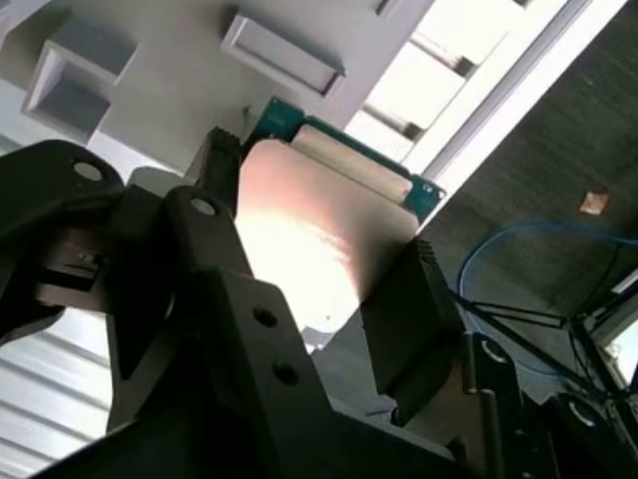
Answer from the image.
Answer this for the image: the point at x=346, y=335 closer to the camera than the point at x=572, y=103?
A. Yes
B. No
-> B
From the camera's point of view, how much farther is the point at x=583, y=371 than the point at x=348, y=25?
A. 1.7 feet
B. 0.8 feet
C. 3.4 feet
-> C
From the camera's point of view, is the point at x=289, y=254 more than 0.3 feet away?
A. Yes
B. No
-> A
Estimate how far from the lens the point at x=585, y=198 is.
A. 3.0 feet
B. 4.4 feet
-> B
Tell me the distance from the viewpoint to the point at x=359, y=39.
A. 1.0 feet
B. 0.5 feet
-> A
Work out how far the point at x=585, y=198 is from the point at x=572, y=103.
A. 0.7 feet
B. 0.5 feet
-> A
